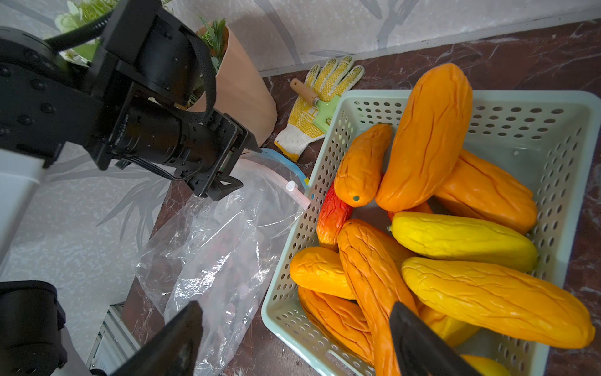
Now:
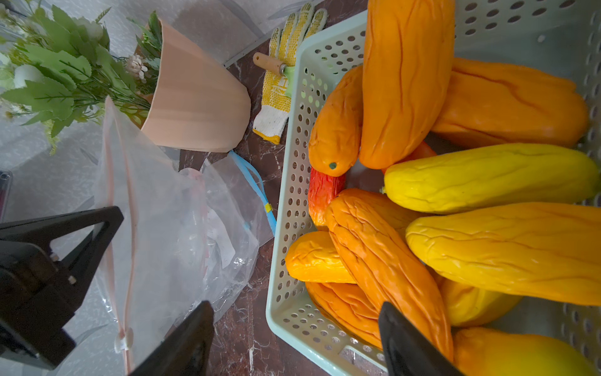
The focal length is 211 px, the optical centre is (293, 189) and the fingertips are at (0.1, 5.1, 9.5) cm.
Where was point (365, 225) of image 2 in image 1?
[373, 252]
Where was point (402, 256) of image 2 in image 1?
[398, 282]
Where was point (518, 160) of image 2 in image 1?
[492, 234]
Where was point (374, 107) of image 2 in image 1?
[400, 165]
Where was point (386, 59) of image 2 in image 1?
[418, 136]
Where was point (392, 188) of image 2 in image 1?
[399, 229]
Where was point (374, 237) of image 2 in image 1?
[379, 263]
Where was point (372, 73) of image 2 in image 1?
[405, 141]
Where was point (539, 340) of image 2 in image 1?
[484, 360]
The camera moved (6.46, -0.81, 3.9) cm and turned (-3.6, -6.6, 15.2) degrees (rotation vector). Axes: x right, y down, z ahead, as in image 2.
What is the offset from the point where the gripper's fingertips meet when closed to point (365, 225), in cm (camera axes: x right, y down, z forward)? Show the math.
Match in image 1: (373, 252)
Lens distortion: small
With the camera's turn undone = (373, 252) rotated by (3.6, 6.6, -15.2) degrees = (413, 214)
Shift in x = 413 - 365 = 48 px
Pixels from centre = 413 - 293 = 120 px
Depth = (focal length * move right - pixels from centre * move ahead) / shift = (211 * 6.46 - 120 * 3.9) / 48 = (1363.06 - 468) / 48 = 895.06 / 48 = 18.6 cm
Right of the camera ≈ 6.4 cm
Down from the camera ≈ 3.0 cm
Offset = (right, down, depth) - fingertips = (6.4, 3.0, 18.6) - (0.1, 5.1, 9.5) = (6.3, -2.1, 9.1) cm
Between the fingers? no
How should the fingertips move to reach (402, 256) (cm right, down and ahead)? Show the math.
Match in image 1: (398, 282)
Lens distortion: small
With the camera's turn undone = (398, 282) rotated by (3.6, 6.6, -15.2) degrees = (448, 238)
Shift in x = 448 - 402 = 46 px
Pixels from centre = 448 - 293 = 155 px
Depth = (focal length * move right - pixels from centre * move ahead) / shift = (211 * 6.46 - 155 * 3.9) / 46 = (1363.06 - 604.5) / 46 = 758.56 / 46 = 16.5 cm
Right of the camera ≈ 8.6 cm
Down from the camera ≈ 4.9 cm
Offset = (right, down, depth) - fingertips = (8.6, 4.9, 16.5) - (0.1, 5.1, 9.5) = (8.5, -0.2, 7.0) cm
Between the fingers? no
